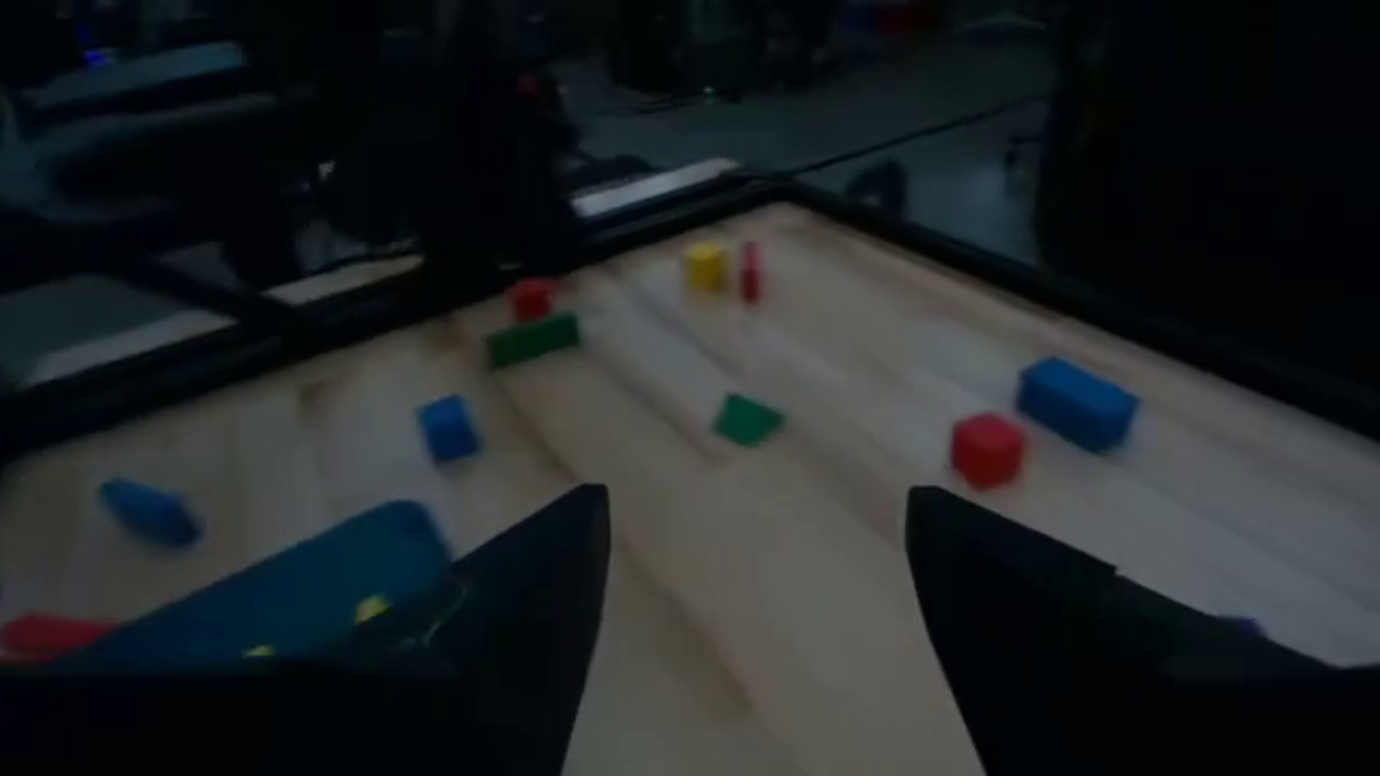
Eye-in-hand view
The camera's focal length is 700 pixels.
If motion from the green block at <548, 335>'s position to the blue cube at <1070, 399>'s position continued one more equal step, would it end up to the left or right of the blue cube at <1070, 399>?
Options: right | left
right
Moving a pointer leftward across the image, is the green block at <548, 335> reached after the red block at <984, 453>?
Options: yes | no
yes
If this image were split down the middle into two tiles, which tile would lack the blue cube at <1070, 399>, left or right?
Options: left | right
left
